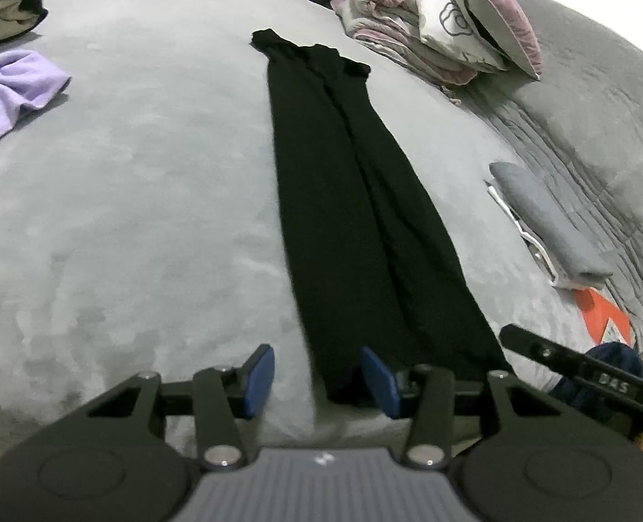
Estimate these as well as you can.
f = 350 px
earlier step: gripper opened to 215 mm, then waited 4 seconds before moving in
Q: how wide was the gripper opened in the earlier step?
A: 215 mm
Q: need distance the spot at pixel (594,116) to the pillow at pixel (432,15)
Give it in centimetres.
A: 57.4
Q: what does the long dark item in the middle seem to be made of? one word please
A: fabric
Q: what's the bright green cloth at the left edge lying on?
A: the cloth at the left edge is actually purple, and it's lying on the grey bed surface.
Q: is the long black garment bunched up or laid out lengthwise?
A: laid out lengthwise
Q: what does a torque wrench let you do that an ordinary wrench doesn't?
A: it lets you tighten a bolt to a specific torque.
Q: From where the camera stands, is the pillow at pixel (432,15) or the point at (489,220) closer?
A: point at (489,220)
